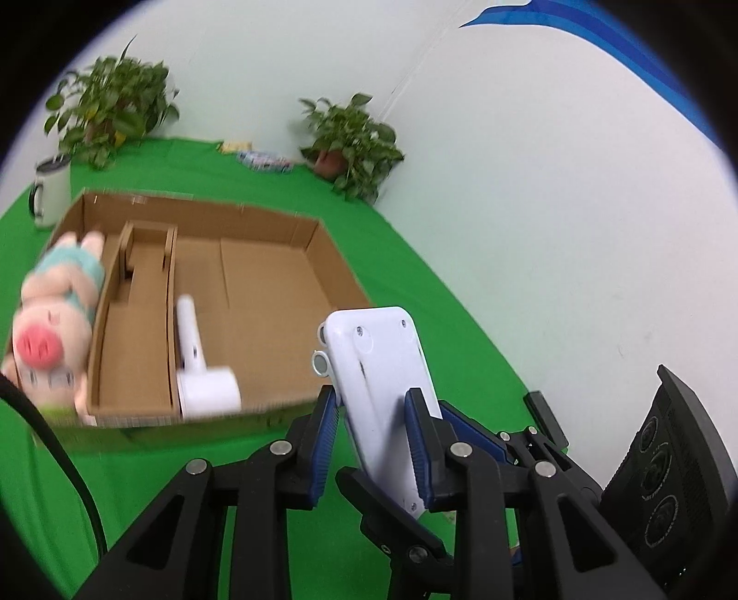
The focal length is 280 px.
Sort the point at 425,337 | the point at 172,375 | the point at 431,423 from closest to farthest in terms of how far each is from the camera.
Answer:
the point at 431,423
the point at 172,375
the point at 425,337

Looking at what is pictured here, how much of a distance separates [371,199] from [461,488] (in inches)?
44.97

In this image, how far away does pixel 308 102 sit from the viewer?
2.719 feet

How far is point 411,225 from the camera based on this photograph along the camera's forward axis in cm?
95.4

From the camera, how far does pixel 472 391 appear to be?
0.515 metres

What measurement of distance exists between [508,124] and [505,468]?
3.048ft

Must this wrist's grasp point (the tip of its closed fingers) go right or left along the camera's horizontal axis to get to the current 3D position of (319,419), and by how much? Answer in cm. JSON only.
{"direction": "left", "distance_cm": 1.8}

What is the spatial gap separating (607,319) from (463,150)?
2.178 feet

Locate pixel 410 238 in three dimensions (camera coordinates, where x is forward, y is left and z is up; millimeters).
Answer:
(959, -136, 285)

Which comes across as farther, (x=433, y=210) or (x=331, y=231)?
(x=433, y=210)

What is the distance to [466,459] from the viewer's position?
74 mm

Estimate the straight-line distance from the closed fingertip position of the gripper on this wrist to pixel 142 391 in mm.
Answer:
196

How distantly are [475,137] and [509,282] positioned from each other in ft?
1.593

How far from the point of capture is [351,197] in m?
0.962

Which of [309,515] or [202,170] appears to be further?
[202,170]

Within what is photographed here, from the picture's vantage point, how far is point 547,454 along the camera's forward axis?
13.6 cm

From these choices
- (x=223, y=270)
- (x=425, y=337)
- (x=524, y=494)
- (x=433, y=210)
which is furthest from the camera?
(x=433, y=210)

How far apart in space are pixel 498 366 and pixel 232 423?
2.036ft

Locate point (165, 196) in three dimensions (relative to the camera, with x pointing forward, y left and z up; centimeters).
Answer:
(32.0, 31.5, 18.9)

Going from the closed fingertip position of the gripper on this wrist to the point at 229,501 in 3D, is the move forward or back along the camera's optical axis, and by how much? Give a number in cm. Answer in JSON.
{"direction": "back", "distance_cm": 6.6}

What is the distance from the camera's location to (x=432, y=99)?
0.834 meters

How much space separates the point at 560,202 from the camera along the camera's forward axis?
0.565 meters

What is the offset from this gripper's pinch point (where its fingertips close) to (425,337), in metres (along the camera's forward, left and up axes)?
(0.438, -0.110, 0.000)

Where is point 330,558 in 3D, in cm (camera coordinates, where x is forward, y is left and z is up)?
(19.7, 3.9, -22.5)

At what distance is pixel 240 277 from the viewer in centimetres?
39.7

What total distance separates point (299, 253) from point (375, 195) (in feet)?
2.209

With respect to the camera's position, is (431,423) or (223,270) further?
(223,270)
